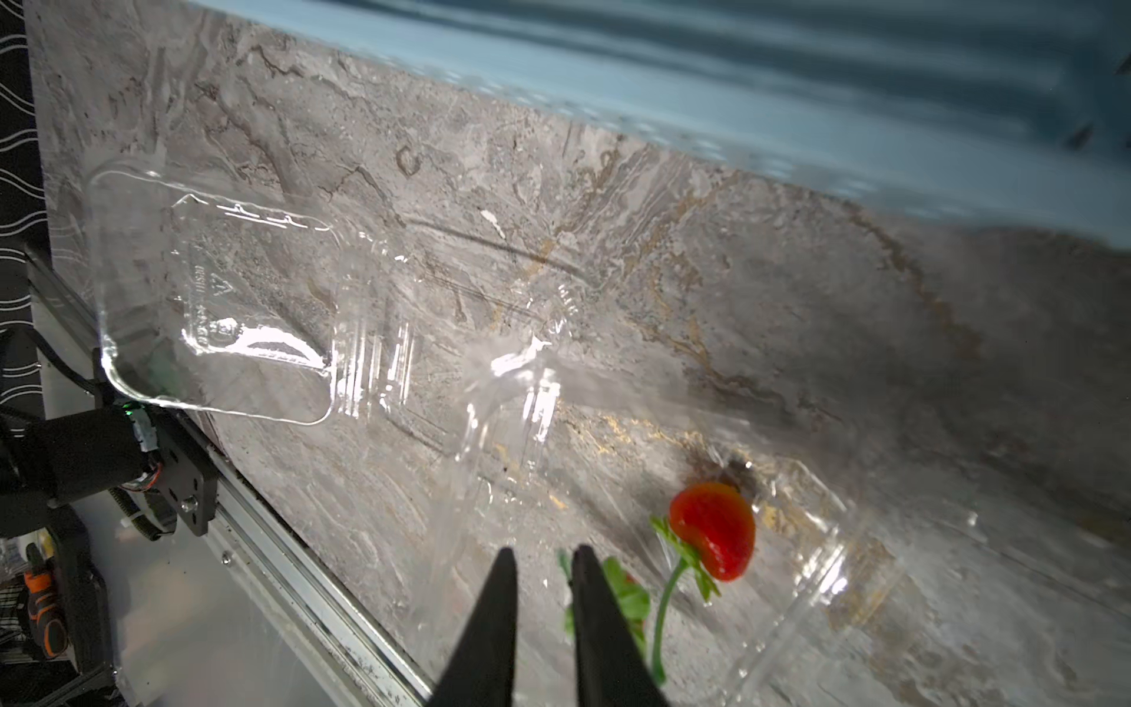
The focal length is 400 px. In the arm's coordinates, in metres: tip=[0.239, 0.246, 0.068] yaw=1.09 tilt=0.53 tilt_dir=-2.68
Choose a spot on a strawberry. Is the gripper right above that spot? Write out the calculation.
Strawberry: at (714, 528)
Going straight down, the gripper lands at: (624, 466)
Gap right in the picture ≈ 0.034 m
Gap up in the picture ≈ -0.003 m
Picture right, in the arm's axes = (cos(yaw), sin(yaw)) = (cos(1.09), sin(1.09)) = (0.462, 0.887)
Picture up, in the arm's axes = (-sin(yaw), cos(yaw)) = (-0.887, 0.462)
Move = gap right × picture right + gap up × picture up = 0.034 × (0.462, 0.887) + (-0.003) × (-0.887, 0.462) = (0.018, 0.029) m
New position = tip + move = (0.239, 0.246) + (0.018, 0.029) = (0.257, 0.275) m
Length of the move = √(0.018² + 0.029²) = 0.034 m
Lined up (within 0.02 m)? 0.034 ≥ 0.02, so no
